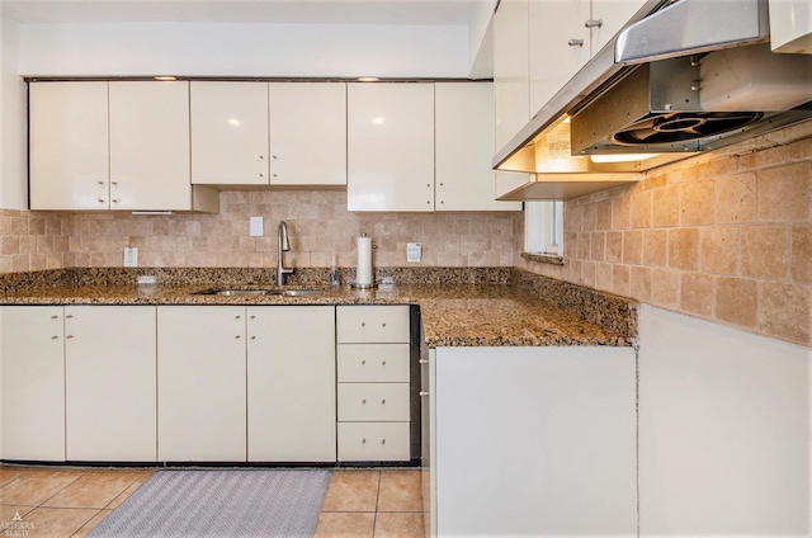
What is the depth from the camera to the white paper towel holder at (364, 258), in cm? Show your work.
Edge pixels: (363, 233), (363, 289)
Actual size parallel to the image plane: about 33.1 cm
Apparent size = 289 - 233 = 56 px
Focal length: about 480 px
Depth = focal length * actual size / apparent size = 480 * 33.1 / 56 = 283.7 cm
